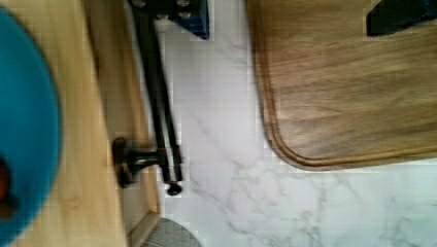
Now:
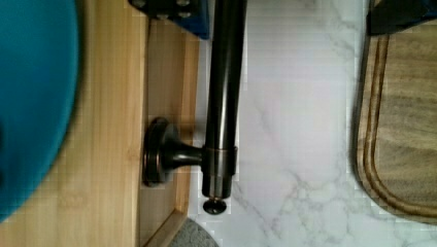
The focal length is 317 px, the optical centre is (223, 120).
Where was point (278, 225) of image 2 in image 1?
[231, 203]
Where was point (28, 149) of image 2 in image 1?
[34, 175]
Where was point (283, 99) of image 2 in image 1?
[210, 108]
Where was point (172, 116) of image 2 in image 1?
[130, 137]
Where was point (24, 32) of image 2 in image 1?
[15, 100]
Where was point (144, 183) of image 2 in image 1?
[120, 185]
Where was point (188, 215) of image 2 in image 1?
[162, 215]
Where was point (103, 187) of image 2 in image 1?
[91, 190]
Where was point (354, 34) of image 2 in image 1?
[244, 52]
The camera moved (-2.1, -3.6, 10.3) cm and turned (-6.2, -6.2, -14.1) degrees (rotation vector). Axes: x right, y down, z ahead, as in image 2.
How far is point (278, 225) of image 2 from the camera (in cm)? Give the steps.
Match in image 1: (231, 203)
Lens distortion: small
With the camera's turn undone = (231, 203) rotated by (6.2, 6.2, 14.1) degrees = (249, 171)
Parallax in y = 171 - 225 = -54 px
Pixels from centre = 171 - 120 = 51 px
Depth = (focal length · move down - pixels from centre · move ahead) / parallax = (317 · (-3.6) - 51 · 10.3) / (-54) = (-1141.2 - 525.3) / (-54) = -1666.5 / (-54) = 30.9 cm
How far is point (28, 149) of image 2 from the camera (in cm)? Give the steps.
Match in image 1: (34, 175)
Lens distortion: small
With the camera's turn undone = (34, 175) rotated by (6.2, 6.2, 14.1) degrees = (75, 98)
Parallax in y = 98 - 149 = -51 px
Pixels from centre = 98 - 120 = -22 px
Depth = (focal length · move down - pixels from centre · move ahead) / parallax = (317 · (-3.6) - (-22) · 10.3) / (-51) = (-1141.2 - (-226.6)) / (-51) = -914.6 / (-51) = 17.9 cm
